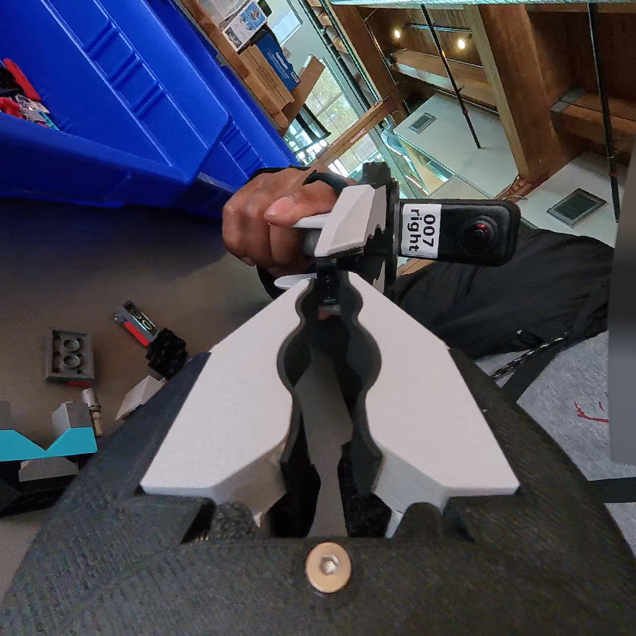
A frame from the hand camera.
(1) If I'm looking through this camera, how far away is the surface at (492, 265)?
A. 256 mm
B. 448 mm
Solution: A
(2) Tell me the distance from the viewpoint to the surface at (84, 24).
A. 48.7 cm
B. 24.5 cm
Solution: B
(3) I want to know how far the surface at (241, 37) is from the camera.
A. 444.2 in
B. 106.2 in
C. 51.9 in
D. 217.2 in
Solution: C
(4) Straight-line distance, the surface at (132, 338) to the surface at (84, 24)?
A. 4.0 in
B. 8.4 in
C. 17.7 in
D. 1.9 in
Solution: B
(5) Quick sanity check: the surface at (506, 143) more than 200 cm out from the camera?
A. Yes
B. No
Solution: A
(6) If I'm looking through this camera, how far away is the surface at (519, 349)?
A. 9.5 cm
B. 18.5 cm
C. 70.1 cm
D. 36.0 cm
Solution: D
